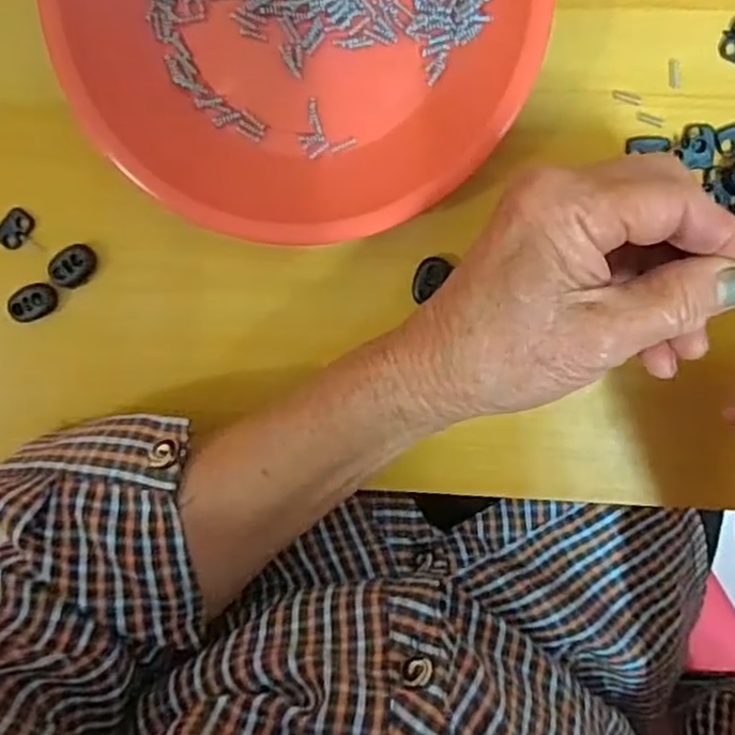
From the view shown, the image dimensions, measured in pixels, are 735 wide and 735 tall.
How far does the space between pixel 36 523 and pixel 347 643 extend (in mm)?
125

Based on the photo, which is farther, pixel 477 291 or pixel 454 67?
pixel 454 67

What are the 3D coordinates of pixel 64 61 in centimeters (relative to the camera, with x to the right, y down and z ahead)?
(-11.7, -12.0, 27.8)

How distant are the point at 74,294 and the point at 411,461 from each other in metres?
0.168

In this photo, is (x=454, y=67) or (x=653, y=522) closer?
(x=454, y=67)

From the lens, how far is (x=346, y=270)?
0.302 m

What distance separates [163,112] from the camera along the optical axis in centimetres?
29.2

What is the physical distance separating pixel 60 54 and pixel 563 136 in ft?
0.664

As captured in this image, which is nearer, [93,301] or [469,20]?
[469,20]

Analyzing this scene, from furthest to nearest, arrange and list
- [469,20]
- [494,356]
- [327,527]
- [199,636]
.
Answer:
[327,527] > [199,636] > [469,20] > [494,356]

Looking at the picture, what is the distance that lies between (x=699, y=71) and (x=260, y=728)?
30.3cm

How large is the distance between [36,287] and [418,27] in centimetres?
20.0

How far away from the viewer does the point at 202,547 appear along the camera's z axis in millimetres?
289

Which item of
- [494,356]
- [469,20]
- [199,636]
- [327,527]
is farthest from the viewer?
[327,527]

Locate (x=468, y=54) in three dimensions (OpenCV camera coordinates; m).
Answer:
(0.041, -0.127, 0.272)

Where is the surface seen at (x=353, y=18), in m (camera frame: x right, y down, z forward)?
(-0.006, -0.144, 0.279)

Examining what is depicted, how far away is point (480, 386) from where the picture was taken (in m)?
0.230

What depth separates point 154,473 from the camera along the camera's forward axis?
11.31 inches

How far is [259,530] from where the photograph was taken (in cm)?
28.6

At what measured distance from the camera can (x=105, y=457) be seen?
0.296 meters

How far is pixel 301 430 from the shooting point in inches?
10.44

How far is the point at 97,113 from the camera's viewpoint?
28.3 centimetres

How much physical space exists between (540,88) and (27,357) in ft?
0.859
